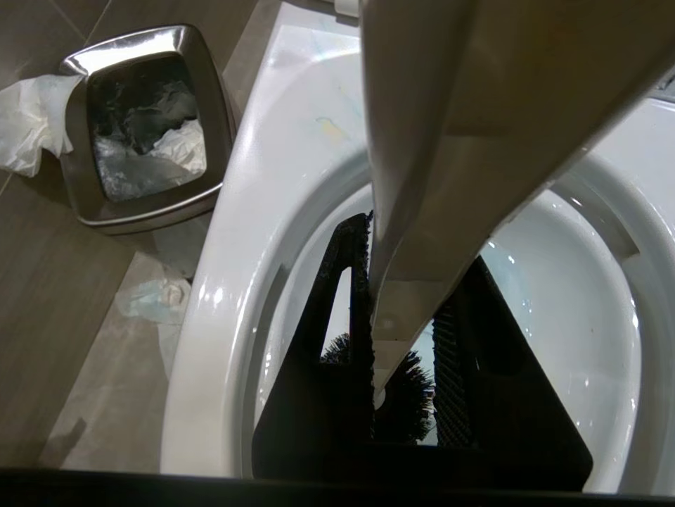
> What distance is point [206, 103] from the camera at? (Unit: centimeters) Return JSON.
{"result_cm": 48.2}
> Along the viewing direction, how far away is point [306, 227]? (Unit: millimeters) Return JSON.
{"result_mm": 344}
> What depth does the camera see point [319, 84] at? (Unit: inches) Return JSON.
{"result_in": 13.1}
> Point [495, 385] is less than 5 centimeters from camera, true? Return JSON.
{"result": false}
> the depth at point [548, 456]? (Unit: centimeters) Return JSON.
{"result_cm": 6.8}
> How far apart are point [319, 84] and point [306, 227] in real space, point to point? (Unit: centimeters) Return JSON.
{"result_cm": 10.6}
